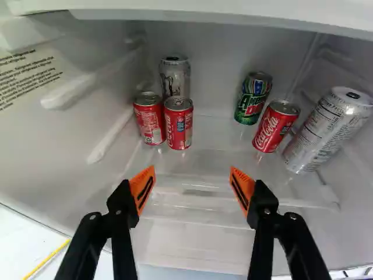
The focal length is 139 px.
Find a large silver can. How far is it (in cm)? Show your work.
Location: (327, 131)
Opposite edges: (309, 114), (341, 145)
Apparent size = sqrt((341 - 309)^2 + (145 - 114)^2) = 45 px
Real size ≈ 6.7 cm
Depth = focal length * real size / apparent size = 139 * 6.7 / 45 = 20.7 cm
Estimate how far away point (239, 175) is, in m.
0.163
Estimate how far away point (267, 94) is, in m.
0.321
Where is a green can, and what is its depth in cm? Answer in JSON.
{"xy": [253, 100], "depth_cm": 32.8}
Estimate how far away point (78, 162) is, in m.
0.169
